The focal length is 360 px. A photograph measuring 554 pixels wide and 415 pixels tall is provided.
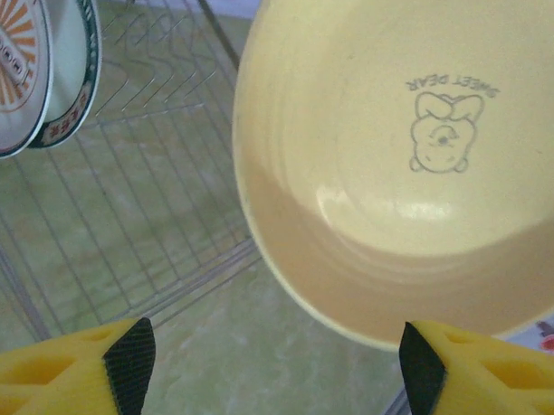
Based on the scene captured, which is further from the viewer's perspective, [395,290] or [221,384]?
[221,384]

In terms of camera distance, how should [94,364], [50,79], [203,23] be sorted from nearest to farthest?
[94,364] → [50,79] → [203,23]

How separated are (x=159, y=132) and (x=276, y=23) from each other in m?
0.371

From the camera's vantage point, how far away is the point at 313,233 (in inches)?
6.74

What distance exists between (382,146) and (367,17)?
5.6cm

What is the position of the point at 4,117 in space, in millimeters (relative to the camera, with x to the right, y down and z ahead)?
(-226, -74, 288)

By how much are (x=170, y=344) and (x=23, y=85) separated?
28.4cm

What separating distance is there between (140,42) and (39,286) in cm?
34.4

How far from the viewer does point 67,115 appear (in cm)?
28.6

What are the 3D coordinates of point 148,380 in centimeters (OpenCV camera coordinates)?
(-3.3, 4.5, 9.1)

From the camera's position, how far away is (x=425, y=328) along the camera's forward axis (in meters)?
0.083

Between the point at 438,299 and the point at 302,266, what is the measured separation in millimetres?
75

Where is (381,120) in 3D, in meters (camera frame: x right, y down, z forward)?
(0.048, -0.040, 0.163)

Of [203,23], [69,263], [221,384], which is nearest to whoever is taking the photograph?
[69,263]

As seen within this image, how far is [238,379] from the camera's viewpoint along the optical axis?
423 mm

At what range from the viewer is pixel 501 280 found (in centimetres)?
17.9

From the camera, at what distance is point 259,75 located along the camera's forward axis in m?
0.133

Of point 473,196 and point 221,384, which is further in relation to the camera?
point 221,384

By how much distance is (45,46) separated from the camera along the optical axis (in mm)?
253

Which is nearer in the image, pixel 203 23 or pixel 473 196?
pixel 473 196

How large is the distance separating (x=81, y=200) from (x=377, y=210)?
32.7cm

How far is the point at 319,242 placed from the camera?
172 mm

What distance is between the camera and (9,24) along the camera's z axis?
26.5 cm
